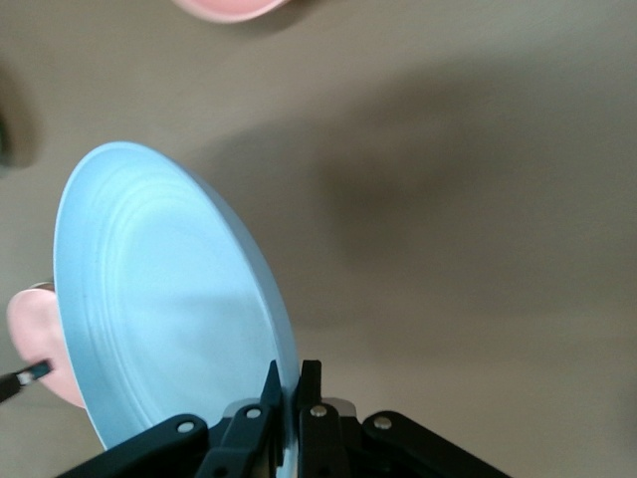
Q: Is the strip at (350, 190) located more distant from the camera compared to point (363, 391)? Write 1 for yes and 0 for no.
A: No strip in view, so I can't say.
Q: How far does the light blue plate at (168, 299) lie from the point of view of this shot, in millimetres?
A: ~217 mm
